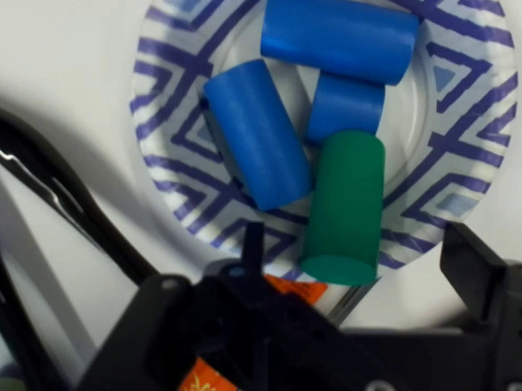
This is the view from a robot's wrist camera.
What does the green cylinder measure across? Close to 2.8cm.
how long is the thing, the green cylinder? That's around 6.3cm.
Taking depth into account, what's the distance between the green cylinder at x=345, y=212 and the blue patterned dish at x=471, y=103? Approximately 7.0cm.
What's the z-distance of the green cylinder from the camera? Around 15.3cm.
